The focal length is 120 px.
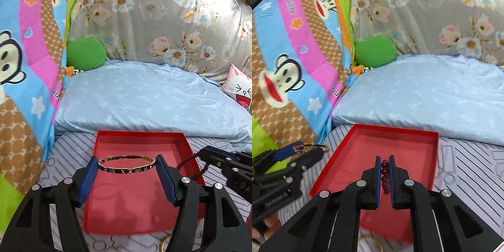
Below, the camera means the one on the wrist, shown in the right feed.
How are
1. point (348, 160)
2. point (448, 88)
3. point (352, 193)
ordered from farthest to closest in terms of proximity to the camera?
1. point (448, 88)
2. point (348, 160)
3. point (352, 193)

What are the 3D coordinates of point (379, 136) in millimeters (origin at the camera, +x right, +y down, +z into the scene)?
(4, 30, 353)

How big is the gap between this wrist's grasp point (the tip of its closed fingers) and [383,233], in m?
0.170

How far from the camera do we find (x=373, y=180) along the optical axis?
3.07 inches

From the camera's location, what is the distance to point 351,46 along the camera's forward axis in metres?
0.708

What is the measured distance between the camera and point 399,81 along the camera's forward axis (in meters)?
0.538

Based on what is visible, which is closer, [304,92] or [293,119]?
[293,119]

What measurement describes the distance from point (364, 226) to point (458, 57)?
1080mm

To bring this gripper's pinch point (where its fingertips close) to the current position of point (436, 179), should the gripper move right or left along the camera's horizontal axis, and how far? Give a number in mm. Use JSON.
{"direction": "right", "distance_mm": 118}

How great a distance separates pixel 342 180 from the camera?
278 mm

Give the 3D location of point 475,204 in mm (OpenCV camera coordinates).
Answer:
(200, 162, 143)

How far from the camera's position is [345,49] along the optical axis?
60.9 cm

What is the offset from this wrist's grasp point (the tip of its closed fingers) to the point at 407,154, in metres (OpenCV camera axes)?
(0.066, 0.030, 0.167)

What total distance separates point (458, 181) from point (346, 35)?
2.961 ft

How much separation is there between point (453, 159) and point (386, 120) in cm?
22.0

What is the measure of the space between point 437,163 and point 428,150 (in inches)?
1.77

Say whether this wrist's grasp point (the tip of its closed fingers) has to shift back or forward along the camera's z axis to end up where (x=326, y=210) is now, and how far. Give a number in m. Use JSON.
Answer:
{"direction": "back", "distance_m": 0.079}

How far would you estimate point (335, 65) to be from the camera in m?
0.503

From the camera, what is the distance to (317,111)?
41.3 cm

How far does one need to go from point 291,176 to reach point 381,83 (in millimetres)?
554

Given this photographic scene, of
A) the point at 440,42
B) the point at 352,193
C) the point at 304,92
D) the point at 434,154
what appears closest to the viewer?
the point at 352,193

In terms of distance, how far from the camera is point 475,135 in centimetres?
24.4

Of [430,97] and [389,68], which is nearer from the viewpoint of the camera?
[430,97]

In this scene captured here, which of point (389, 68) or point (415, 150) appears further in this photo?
point (389, 68)

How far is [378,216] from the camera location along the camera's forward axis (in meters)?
0.193

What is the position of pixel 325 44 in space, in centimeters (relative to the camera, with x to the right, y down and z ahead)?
(-26.7, -40.6, 45.8)

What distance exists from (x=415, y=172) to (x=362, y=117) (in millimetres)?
245
